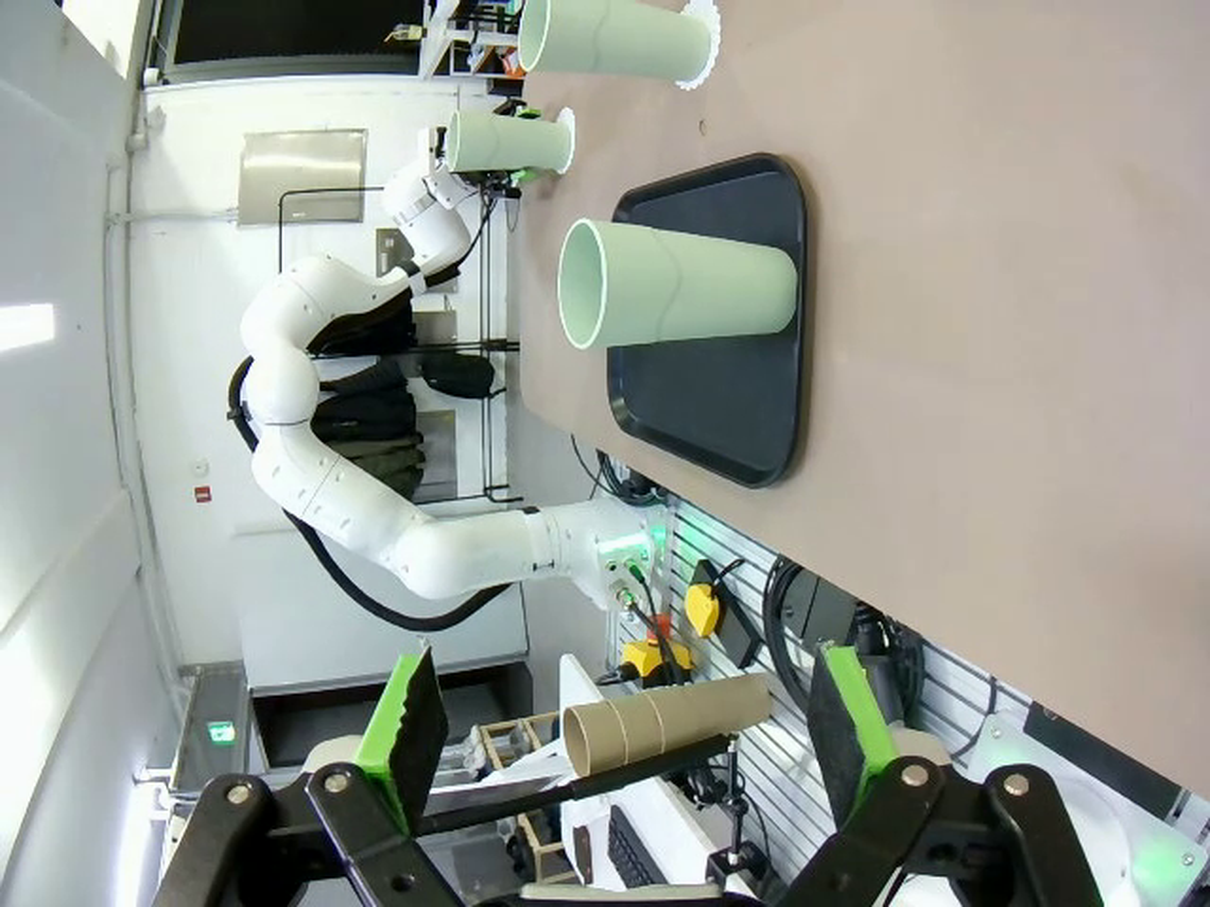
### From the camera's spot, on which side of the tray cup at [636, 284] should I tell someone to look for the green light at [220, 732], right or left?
Left

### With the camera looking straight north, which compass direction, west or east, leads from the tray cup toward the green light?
West

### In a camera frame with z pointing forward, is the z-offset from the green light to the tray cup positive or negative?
Negative

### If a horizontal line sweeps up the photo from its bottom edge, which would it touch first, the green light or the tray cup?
The green light

